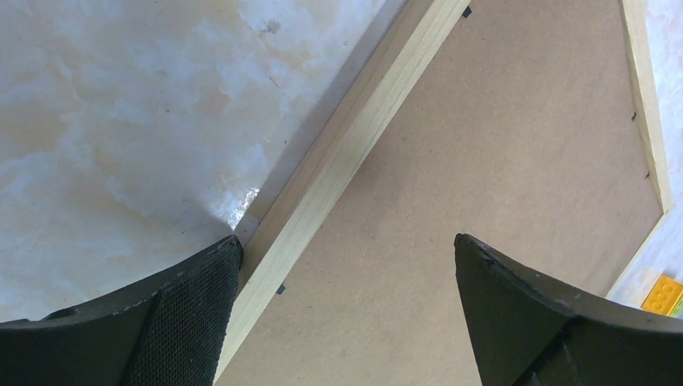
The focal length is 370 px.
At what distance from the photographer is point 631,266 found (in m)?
0.47

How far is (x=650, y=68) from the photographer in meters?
0.28

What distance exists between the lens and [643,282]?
1.757ft

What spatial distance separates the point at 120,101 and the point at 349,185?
93 mm

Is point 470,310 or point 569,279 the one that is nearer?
point 470,310

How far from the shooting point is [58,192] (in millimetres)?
111

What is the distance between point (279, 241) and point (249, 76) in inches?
2.57

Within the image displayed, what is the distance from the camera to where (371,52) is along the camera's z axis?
0.15m

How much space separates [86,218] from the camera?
0.387 feet

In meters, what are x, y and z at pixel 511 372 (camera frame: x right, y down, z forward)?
(0.045, 0.048, 0.097)

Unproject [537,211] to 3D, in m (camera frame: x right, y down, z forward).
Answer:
(0.146, 0.014, 0.275)

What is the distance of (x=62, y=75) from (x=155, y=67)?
23 millimetres

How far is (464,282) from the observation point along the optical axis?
0.440 ft

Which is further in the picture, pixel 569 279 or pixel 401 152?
pixel 569 279

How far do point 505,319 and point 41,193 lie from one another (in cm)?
13.8

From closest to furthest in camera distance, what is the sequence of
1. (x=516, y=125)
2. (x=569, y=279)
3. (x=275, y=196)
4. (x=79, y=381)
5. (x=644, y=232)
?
(x=79, y=381) < (x=275, y=196) < (x=516, y=125) < (x=569, y=279) < (x=644, y=232)

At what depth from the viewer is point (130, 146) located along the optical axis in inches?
4.59

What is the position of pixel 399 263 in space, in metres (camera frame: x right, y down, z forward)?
(0.033, 0.040, 0.212)

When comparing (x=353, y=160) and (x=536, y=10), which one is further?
(x=536, y=10)

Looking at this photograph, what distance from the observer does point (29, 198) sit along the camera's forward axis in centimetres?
10.8

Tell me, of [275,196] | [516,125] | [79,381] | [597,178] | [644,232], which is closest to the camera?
[79,381]

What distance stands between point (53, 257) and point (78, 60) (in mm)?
62

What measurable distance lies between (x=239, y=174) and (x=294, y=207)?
26mm
